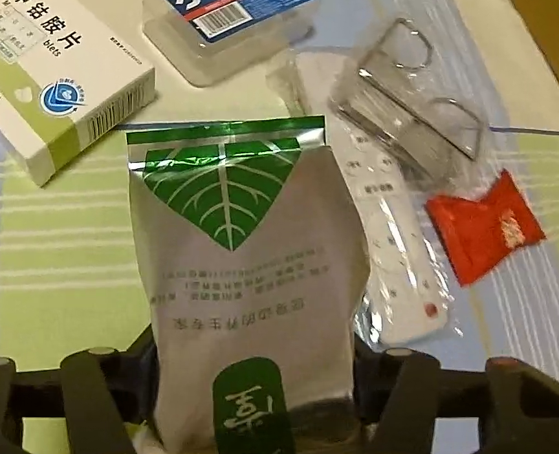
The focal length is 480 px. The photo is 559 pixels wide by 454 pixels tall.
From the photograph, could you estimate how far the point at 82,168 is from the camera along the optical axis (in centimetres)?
19.9

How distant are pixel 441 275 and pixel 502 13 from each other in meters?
0.248

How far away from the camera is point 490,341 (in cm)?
21.9

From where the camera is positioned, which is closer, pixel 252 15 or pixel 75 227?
pixel 75 227

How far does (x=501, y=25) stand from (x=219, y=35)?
24.6 cm

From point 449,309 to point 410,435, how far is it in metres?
0.161

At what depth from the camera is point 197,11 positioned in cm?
21.0

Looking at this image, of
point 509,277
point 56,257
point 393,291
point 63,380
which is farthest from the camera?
point 509,277

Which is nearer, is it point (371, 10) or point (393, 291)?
point (393, 291)

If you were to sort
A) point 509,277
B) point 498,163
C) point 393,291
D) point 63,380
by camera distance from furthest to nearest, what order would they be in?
point 498,163 → point 509,277 → point 393,291 → point 63,380

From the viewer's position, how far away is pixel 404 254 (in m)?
0.210

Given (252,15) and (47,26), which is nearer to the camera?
(47,26)

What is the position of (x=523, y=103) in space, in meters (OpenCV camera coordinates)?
(0.171, -0.084, 0.298)

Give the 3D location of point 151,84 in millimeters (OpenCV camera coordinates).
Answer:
(-58, -65, 208)

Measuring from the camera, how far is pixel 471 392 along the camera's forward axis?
0.304 ft

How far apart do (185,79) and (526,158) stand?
0.212m

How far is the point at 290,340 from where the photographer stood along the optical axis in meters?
0.114

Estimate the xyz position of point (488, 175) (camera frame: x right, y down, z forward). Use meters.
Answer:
(0.122, -0.029, 0.261)

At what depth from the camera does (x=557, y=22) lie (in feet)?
1.009

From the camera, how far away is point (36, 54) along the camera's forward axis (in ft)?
0.606

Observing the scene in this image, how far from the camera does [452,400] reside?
3.69 inches

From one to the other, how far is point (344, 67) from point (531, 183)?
0.460 ft
